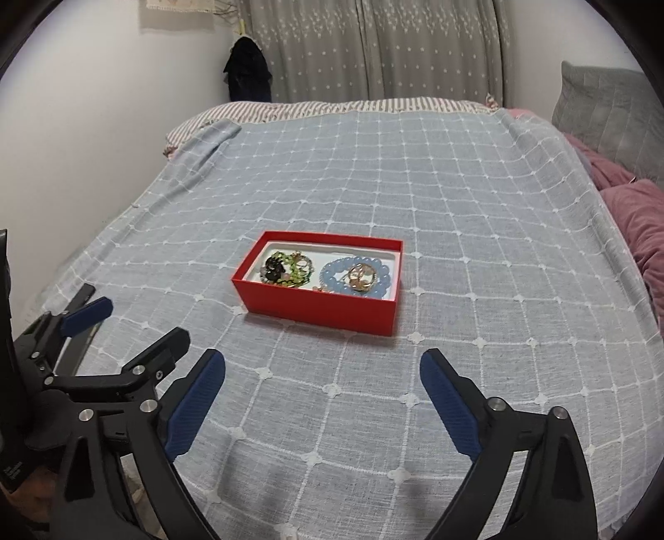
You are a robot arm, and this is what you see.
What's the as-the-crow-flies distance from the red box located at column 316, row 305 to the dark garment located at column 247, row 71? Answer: Just about 2.624m.
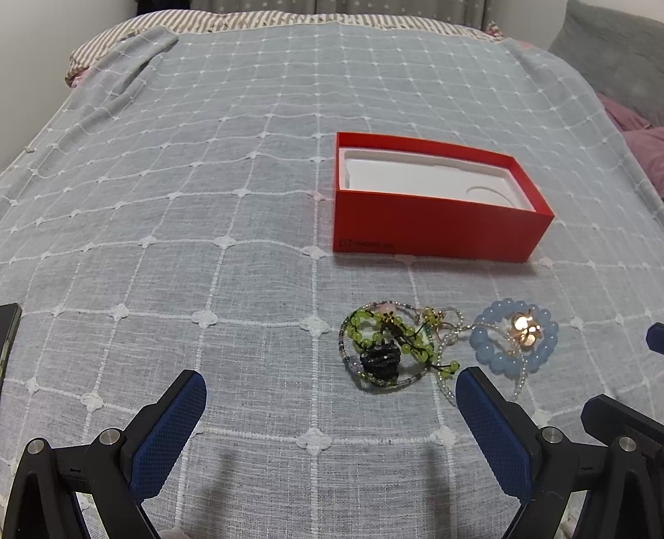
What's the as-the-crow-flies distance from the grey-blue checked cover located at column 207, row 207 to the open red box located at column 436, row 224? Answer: Just about 0.196m.
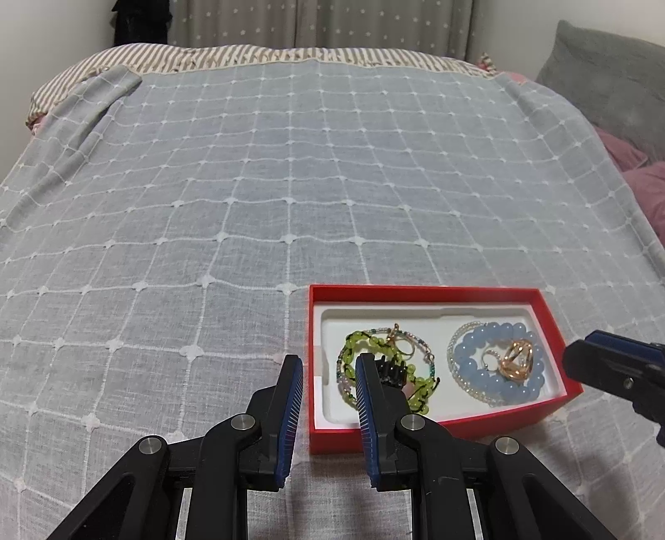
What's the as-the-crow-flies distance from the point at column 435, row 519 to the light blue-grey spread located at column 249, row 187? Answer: Just about 0.395m.
